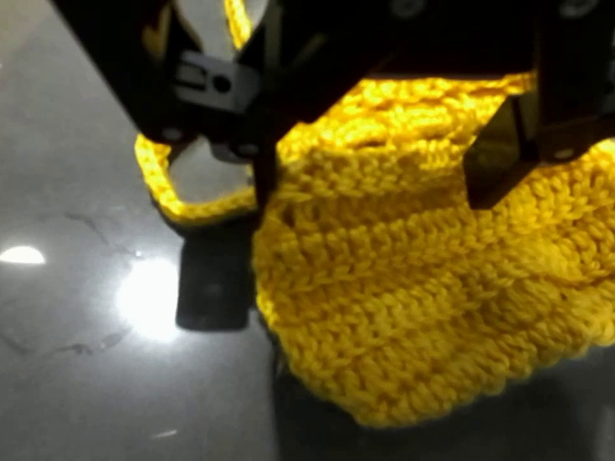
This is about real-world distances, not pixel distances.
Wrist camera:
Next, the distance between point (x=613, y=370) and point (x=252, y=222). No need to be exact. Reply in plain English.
The distance of point (x=613, y=370) from point (x=252, y=222) is about 15 centimeters.
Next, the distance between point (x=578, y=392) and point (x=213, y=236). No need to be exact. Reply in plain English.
The distance of point (x=578, y=392) from point (x=213, y=236) is about 15 centimeters.
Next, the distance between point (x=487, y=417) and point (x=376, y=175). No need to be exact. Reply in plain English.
The distance of point (x=487, y=417) from point (x=376, y=175) is about 9 centimeters.
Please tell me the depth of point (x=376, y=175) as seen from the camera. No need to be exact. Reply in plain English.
The range from the camera to point (x=376, y=175) is 15 centimeters.
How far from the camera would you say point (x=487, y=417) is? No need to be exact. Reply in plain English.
From the lens, point (x=487, y=417) is about 17 centimeters away.
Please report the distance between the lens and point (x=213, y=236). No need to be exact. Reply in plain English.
The camera sees point (x=213, y=236) at a depth of 18 centimeters.
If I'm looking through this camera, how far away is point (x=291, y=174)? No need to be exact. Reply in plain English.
Relative to the camera, point (x=291, y=174) sits at a depth of 14 centimeters.
